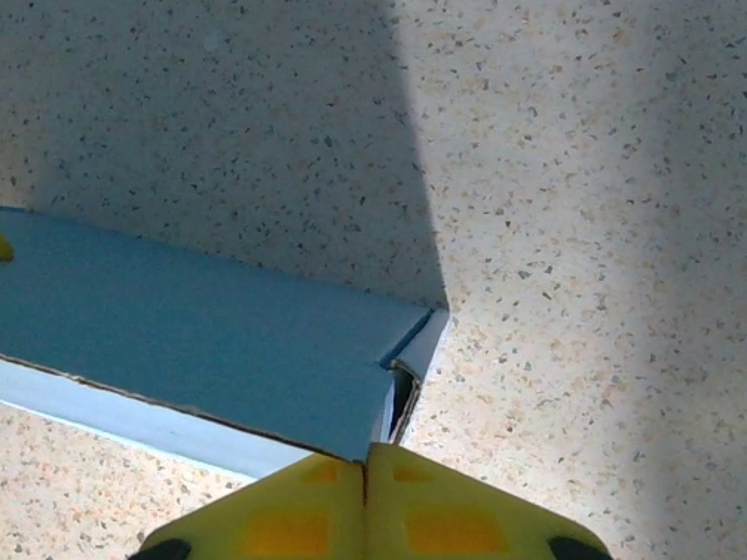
* **sideways alignment to the cardboard at (219, 363):** left 3.0 centimetres
* **remaining fingertip advance to the cardboard at (219, 363):** 2.8 centimetres
